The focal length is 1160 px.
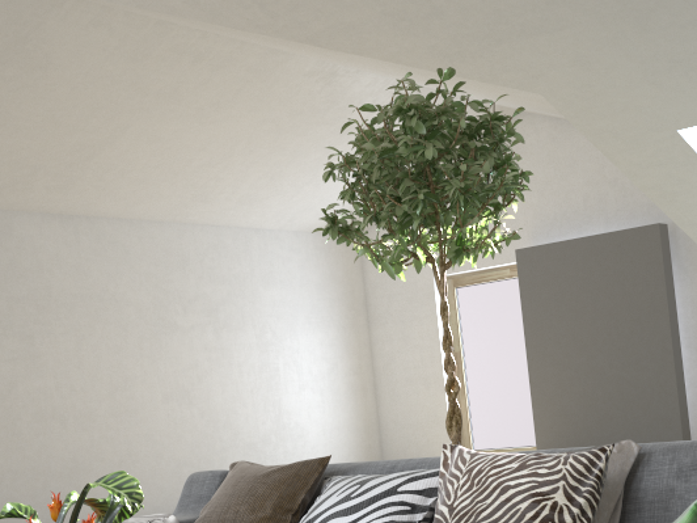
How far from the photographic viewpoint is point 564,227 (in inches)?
463

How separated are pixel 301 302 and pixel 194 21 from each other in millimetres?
5253

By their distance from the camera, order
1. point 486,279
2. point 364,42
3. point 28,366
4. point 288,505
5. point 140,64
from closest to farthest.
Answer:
point 288,505
point 364,42
point 140,64
point 28,366
point 486,279

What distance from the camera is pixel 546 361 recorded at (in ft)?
37.6

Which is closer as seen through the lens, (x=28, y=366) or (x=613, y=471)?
(x=613, y=471)

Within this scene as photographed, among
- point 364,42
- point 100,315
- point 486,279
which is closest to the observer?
point 364,42

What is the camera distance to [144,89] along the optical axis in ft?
30.2

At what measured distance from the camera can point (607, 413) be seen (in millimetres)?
11016

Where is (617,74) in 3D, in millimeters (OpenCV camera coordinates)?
(1705, -1184, 7361)

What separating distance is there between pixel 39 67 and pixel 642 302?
569 cm

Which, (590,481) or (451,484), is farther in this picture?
(451,484)

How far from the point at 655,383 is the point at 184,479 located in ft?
14.9

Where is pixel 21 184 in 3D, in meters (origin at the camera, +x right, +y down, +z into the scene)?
(-2.62, -0.61, 9.78)

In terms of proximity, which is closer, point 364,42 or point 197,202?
point 364,42

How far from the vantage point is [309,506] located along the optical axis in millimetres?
3863

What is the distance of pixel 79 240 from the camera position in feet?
34.6

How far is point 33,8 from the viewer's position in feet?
25.9

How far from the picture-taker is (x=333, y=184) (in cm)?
1200

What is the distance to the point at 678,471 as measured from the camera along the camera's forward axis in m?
3.05

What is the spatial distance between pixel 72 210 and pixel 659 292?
5349mm

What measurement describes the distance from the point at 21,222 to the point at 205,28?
2799 millimetres

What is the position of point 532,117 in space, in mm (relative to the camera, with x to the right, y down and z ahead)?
(1905, -1483, 12050)

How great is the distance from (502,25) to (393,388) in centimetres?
668
